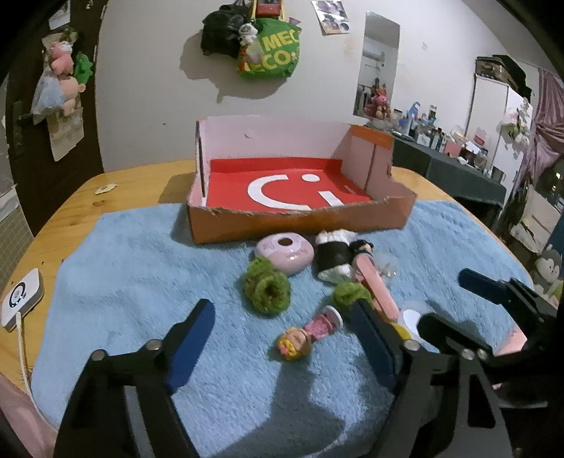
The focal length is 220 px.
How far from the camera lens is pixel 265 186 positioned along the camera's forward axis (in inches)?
13.23

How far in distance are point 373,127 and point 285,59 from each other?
2.389 feet

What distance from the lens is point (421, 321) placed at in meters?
0.106

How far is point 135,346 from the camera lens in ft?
0.398

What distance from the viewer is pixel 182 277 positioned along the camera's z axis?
0.589 feet

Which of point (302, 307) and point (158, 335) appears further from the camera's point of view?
point (302, 307)

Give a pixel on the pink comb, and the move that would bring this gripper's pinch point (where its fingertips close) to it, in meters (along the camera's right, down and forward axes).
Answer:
(375, 291), offset (0.076, 0.004, 0.033)

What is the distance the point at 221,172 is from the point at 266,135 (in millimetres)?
106

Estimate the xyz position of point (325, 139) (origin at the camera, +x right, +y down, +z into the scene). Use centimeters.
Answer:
(8.4, -20.3, 37.6)

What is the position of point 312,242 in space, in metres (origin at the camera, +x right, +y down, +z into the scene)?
(0.033, -0.002, 0.232)

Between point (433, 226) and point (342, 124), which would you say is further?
point (342, 124)

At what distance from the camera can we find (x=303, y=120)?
349mm

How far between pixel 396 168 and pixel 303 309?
0.582 m

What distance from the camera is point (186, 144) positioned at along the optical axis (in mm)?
1168

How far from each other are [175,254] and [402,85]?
174.8 centimetres

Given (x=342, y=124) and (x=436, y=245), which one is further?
(x=342, y=124)

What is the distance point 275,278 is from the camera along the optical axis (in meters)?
0.151

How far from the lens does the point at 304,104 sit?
1146mm
